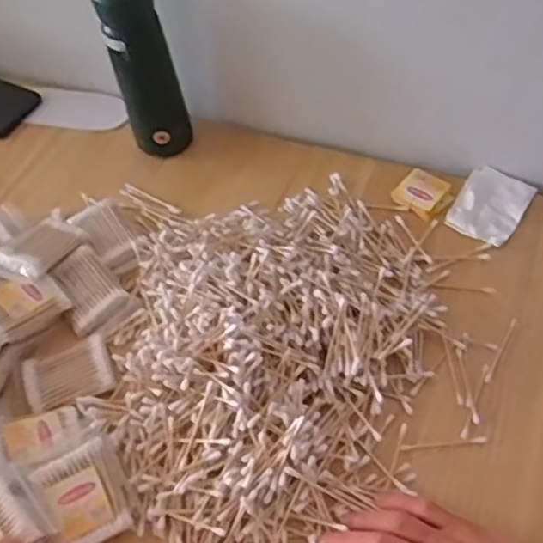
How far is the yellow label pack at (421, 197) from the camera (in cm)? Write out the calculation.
Edge pixels: (401, 181), (447, 207)
Actual span ≈ 5.2 cm
Span in pixels = √((447 − 401)² + (207 − 181)²) = 53 px
Focal length ≈ 670 px
Distance = focal length × actual span / span in pixels = 670 × 5.2 / 53 = 65.7 cm
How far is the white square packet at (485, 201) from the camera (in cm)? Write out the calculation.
Edge pixels: (507, 175), (471, 238)
Actual span ≈ 6.9 cm
Span in pixels = √((507 − 471)² + (238 − 175)²) = 73 px
Distance = focal length × actual span / span in pixels = 670 × 6.9 / 73 = 63.3 cm
